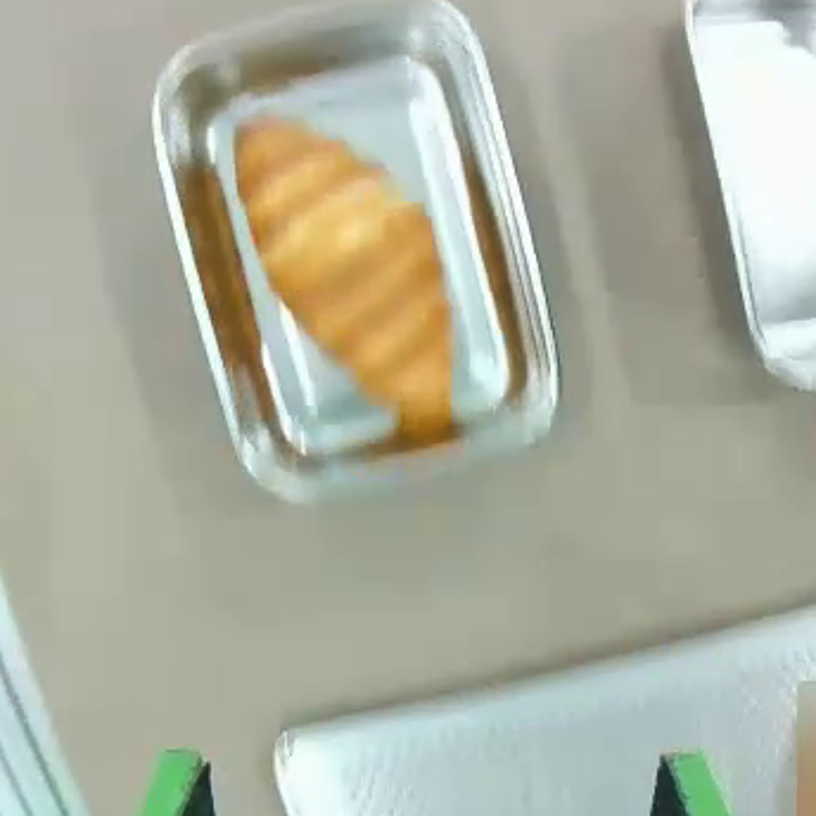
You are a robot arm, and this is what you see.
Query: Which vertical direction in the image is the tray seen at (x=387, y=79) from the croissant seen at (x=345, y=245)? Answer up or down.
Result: up
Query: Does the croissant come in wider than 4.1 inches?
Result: no
